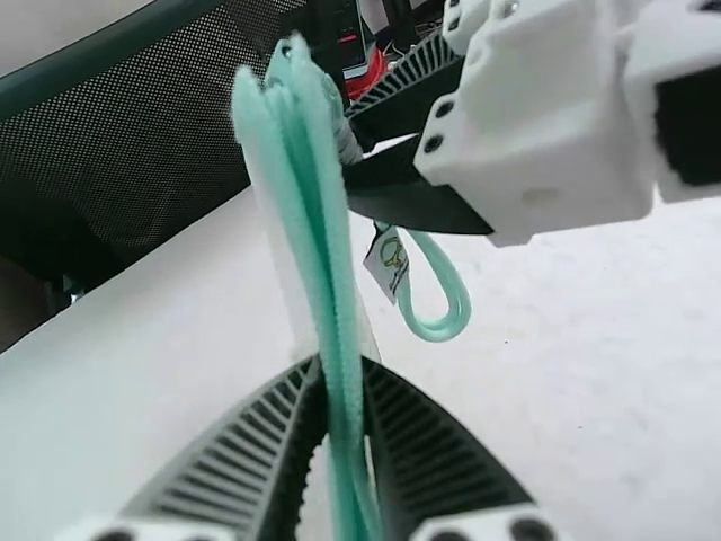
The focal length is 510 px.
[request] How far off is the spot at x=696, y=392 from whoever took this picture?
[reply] 24.4 cm
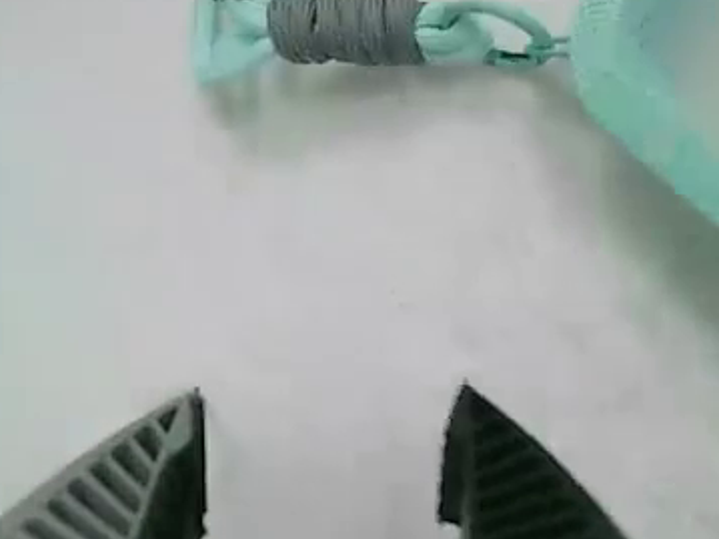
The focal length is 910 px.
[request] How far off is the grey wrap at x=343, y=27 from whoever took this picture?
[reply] 18.0 cm
